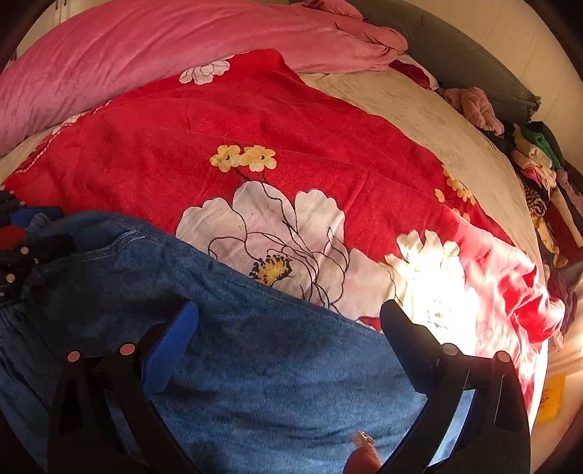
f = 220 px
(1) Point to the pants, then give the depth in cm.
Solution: (x=262, y=365), 10 cm
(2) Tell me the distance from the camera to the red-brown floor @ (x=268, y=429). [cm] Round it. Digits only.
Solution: not in this picture
